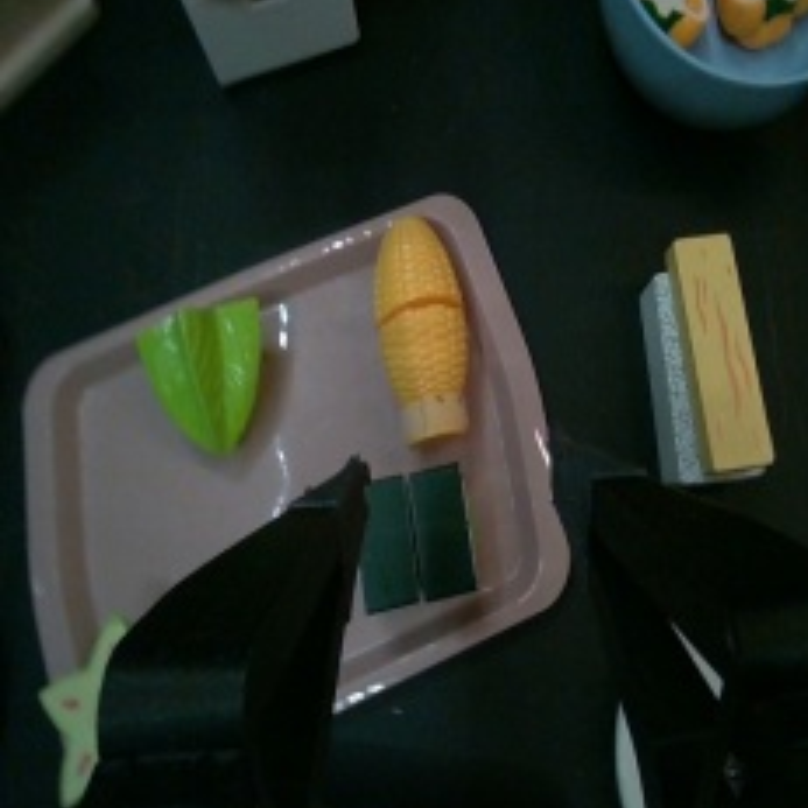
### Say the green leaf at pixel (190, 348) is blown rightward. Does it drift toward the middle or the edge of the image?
The middle.

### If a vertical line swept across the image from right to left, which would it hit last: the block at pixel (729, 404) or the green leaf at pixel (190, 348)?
The green leaf.

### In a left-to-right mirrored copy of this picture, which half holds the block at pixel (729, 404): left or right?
Left.

